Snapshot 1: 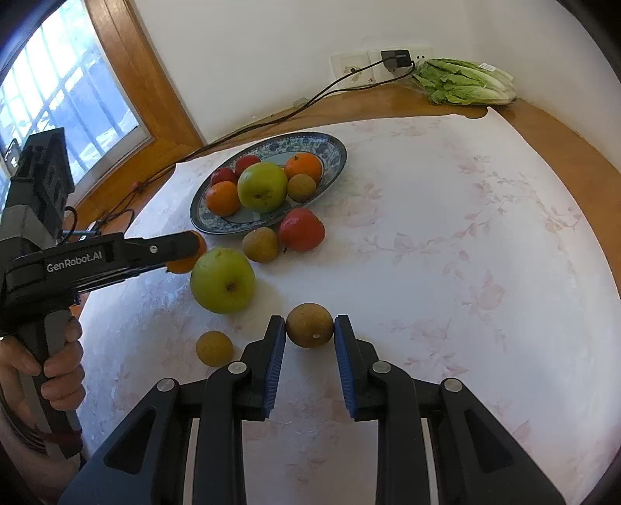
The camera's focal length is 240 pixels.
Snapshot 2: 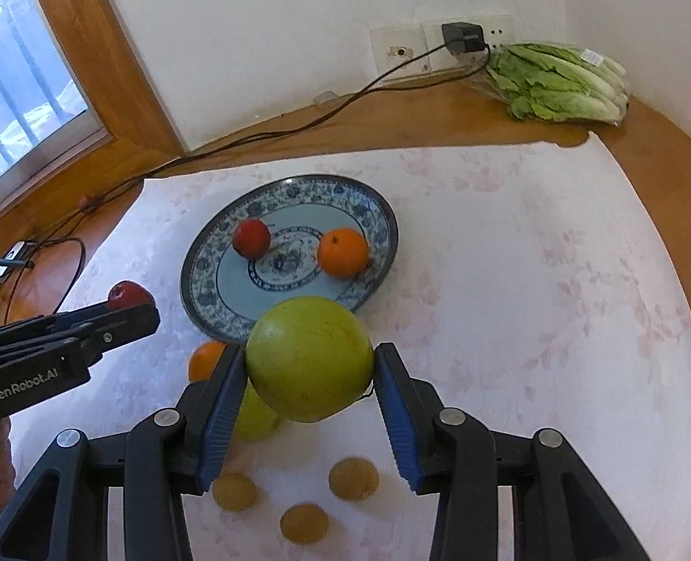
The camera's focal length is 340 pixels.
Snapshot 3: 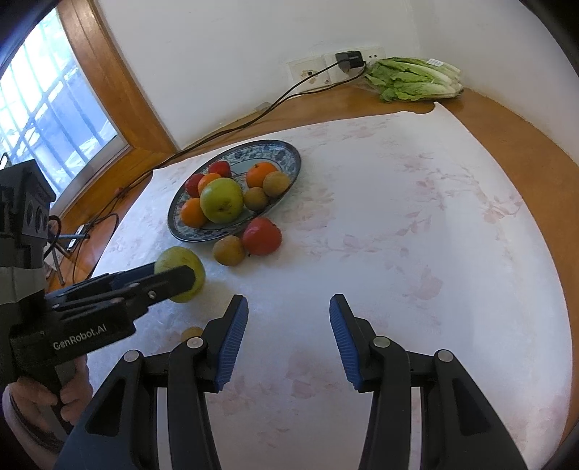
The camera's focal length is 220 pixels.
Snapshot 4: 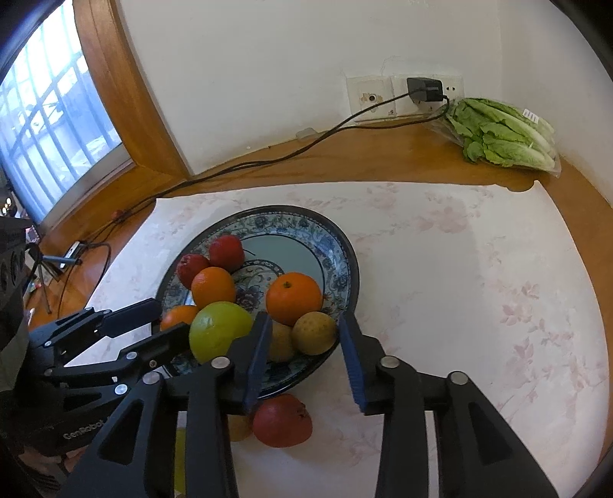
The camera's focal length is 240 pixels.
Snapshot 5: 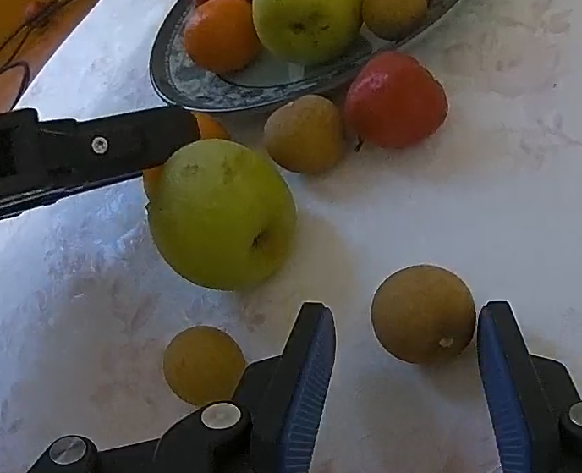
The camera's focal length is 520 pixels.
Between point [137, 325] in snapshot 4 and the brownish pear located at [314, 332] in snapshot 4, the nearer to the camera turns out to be the brownish pear located at [314, 332] in snapshot 4.
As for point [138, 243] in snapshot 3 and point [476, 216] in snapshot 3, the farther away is point [138, 243] in snapshot 3.
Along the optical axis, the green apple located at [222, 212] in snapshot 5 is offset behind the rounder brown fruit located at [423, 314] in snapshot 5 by 30 mm.
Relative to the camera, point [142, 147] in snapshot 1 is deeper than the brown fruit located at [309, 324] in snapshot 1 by 301 mm.
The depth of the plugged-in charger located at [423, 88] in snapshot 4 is 279 mm.
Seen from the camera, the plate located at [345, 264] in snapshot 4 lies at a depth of 166 mm.
